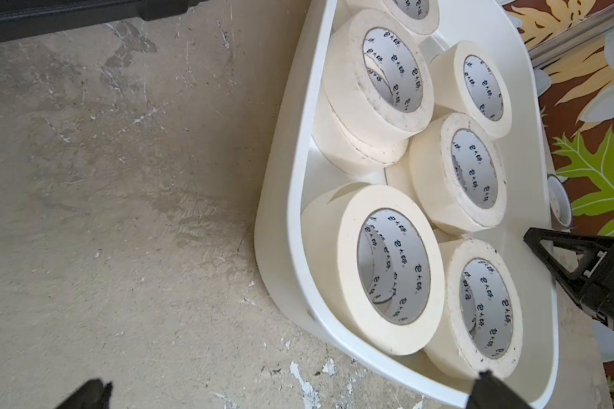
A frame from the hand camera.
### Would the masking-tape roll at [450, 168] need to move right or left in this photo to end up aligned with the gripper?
left

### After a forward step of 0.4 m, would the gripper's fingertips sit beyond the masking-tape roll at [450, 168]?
yep

